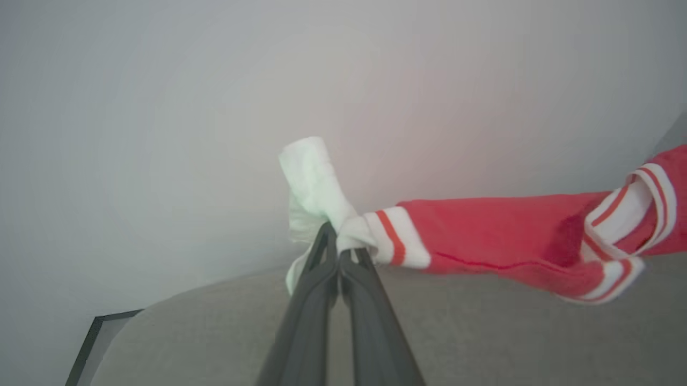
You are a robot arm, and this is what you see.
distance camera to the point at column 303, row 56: 294 mm
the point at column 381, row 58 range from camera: 302 mm
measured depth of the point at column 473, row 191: 479 mm
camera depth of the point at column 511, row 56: 310 mm
